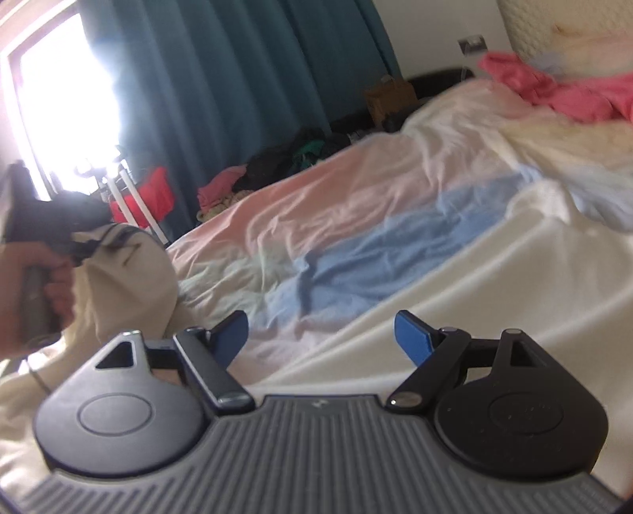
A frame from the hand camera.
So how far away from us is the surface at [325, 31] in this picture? 143 centimetres
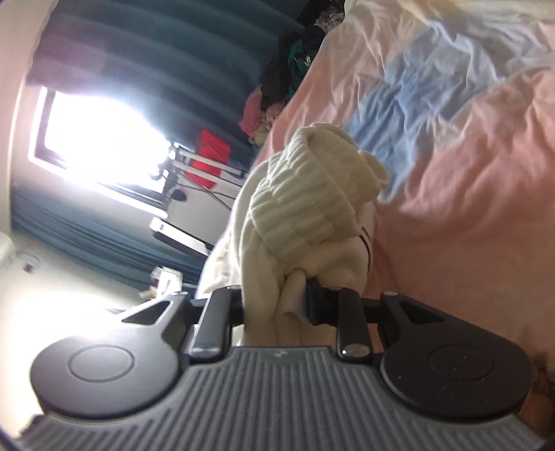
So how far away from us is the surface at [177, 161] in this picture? 126 centimetres
